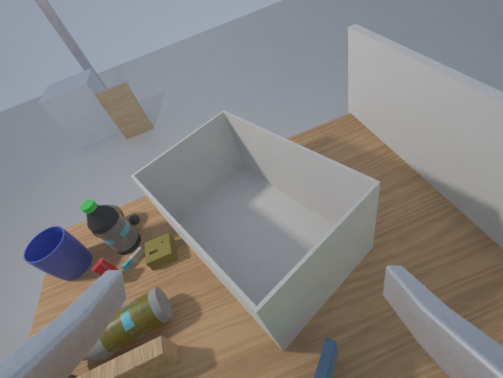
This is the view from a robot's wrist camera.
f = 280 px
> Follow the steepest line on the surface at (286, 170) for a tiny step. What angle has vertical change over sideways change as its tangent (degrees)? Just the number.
90
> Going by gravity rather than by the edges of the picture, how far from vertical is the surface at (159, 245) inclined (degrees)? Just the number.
90
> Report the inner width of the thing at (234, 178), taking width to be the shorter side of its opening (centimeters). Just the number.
24.0
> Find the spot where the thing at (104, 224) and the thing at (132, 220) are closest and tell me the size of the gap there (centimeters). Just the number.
1.6
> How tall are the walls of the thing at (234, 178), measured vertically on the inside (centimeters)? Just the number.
18.3
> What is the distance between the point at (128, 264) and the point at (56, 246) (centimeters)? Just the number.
20.4
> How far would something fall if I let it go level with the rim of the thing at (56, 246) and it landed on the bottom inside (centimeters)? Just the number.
10.0
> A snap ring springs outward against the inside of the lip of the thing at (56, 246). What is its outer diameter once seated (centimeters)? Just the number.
8.9
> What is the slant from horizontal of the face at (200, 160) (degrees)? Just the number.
90
